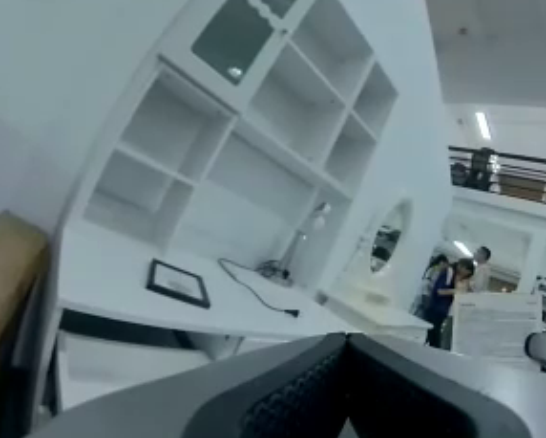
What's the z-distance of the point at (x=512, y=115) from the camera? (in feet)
About 14.5 feet.
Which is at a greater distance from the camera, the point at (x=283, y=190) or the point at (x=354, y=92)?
The point at (x=283, y=190).
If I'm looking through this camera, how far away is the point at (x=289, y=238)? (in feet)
About 4.8 feet.
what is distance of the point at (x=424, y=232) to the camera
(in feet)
About 7.8 feet.
